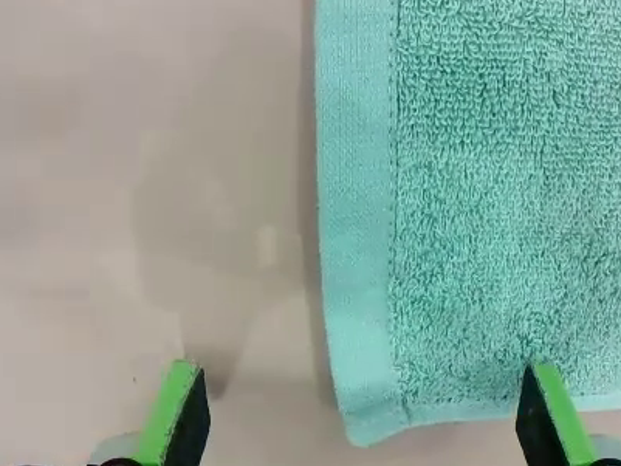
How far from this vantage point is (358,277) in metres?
0.131

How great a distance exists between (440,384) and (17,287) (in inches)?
4.61

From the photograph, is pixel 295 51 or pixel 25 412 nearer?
pixel 295 51

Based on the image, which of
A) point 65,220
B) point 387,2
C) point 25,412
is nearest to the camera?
point 387,2

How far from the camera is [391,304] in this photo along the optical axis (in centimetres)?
13.4

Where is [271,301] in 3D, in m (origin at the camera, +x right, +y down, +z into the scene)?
(-0.010, 0.017, 0.136)

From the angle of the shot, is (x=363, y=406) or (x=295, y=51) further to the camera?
(x=363, y=406)

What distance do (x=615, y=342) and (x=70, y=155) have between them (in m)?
0.149

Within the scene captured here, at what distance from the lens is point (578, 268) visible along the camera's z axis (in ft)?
0.421

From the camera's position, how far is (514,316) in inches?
5.28

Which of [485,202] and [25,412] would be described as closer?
[485,202]

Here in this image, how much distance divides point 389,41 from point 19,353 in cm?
13.2

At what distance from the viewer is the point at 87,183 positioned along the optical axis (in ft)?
0.414

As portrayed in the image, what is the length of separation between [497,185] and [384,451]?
8.4 cm

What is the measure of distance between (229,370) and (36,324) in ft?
0.185

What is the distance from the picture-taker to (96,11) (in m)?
0.111

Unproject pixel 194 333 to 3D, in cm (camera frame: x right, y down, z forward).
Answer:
(-3.0, 2.6, 14.0)

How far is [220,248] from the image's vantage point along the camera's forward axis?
0.429 feet

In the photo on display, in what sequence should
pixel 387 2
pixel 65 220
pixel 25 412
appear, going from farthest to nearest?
pixel 25 412 → pixel 65 220 → pixel 387 2

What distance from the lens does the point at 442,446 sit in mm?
153

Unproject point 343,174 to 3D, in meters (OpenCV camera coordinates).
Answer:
(0.007, -0.013, 0.122)

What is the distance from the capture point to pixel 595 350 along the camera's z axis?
5.40 inches
